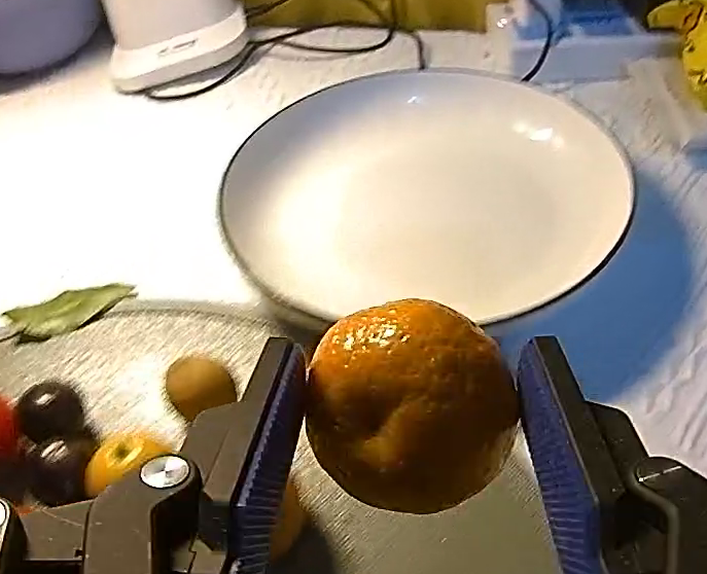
What's the distance to the spot at (496,257) from the camera position?
A: 164 mm B: 258 mm C: 404 mm
Answer:
B
How far away does the spot at (543,346) sit from the point where this was shot?
A: 111 mm B: 43 mm C: 180 mm D: 69 mm
Answer:
A
Farther one, the spot at (47,257) or the spot at (193,84)?
A: the spot at (47,257) B: the spot at (193,84)
Answer:
B
Please identify which of the spot at (253,110) and the spot at (481,110) is nearest the camera.
A: the spot at (253,110) B: the spot at (481,110)
Answer:
B
Need depth of the spot at (263,218) from the camera.
A: 622 mm B: 279 mm C: 928 mm D: 416 mm
Answer:
B
Please determine how far apart the spot at (263,218) and the spot at (496,257) are.
A: 102 mm B: 47 mm
Answer:
A
Give the 3D distance separating the spot at (481,110) and the spot at (253,110).
A: 140 mm B: 78 mm C: 250 mm D: 446 mm
Answer:
A
Roughly how far is the spot at (47,257) from the spot at (543,346) in the actual scene?
A: 680 mm B: 261 mm C: 421 mm D: 1099 mm
Answer:
B
